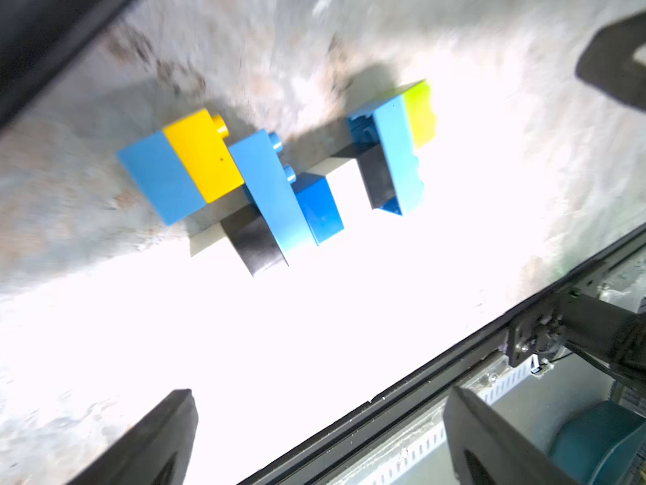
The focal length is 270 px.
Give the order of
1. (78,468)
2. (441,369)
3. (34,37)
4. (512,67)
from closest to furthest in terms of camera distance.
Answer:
1. (34,37)
2. (78,468)
3. (512,67)
4. (441,369)

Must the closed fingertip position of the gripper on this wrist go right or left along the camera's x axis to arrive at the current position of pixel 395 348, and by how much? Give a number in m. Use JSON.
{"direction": "right", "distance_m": 0.068}

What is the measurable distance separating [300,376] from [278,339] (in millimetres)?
40

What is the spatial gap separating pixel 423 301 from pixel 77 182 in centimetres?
25.5

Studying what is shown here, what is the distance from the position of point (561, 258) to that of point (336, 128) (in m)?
0.350

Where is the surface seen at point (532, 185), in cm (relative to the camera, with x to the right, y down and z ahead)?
(21.1, -5.3, 27.8)

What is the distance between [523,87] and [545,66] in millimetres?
30

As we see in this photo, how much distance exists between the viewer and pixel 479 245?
26.6 cm

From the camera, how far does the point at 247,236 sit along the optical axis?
136 millimetres

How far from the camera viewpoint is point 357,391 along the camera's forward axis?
0.801 feet

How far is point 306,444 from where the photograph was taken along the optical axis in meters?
0.233

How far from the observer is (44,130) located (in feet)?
0.375

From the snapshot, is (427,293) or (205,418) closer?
(205,418)

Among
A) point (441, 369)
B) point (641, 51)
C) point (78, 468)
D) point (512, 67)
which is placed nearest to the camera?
point (641, 51)

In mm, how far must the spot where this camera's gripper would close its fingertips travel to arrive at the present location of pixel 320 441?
182

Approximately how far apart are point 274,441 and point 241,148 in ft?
0.695

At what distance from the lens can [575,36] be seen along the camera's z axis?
24.5 centimetres

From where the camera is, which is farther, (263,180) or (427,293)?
(427,293)

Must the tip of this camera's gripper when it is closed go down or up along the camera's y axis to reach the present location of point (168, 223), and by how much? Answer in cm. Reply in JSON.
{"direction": "up", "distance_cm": 6.0}

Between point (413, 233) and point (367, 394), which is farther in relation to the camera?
point (367, 394)

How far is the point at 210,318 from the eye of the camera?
167 millimetres

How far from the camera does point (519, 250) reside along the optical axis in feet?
0.981

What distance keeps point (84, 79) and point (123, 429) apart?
17.9cm

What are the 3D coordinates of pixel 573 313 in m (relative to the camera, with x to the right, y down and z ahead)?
(0.307, 0.082, 0.336)

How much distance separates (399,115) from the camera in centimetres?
15.4

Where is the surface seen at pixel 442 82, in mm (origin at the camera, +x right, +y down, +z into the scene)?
(85, -107, 197)

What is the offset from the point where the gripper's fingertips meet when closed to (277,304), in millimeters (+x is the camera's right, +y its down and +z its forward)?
(-30, -12, 91)
